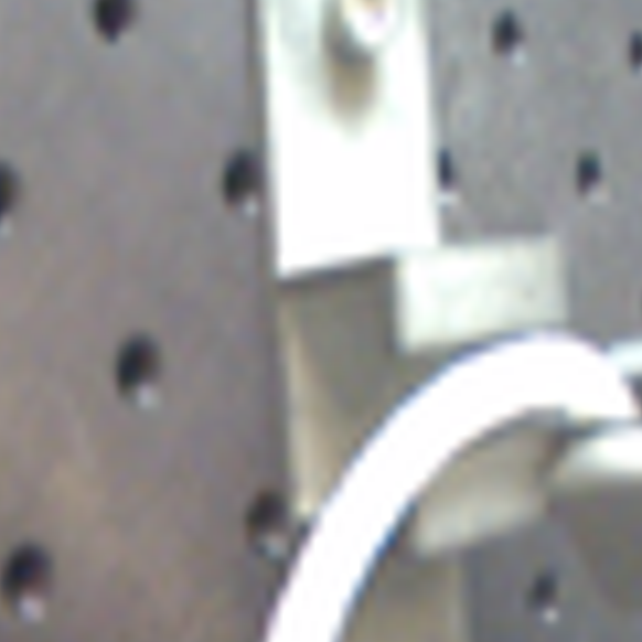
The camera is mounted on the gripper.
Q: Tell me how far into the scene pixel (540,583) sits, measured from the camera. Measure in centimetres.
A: 17.8 centimetres
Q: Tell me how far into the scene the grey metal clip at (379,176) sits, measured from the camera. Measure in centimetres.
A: 15.4 centimetres
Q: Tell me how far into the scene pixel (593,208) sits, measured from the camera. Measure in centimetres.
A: 18.4 centimetres
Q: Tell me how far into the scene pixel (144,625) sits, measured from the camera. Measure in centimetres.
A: 13.4 centimetres
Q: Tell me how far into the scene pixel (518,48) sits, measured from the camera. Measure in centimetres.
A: 17.6 centimetres
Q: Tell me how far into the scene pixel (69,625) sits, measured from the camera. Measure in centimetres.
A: 12.9 centimetres
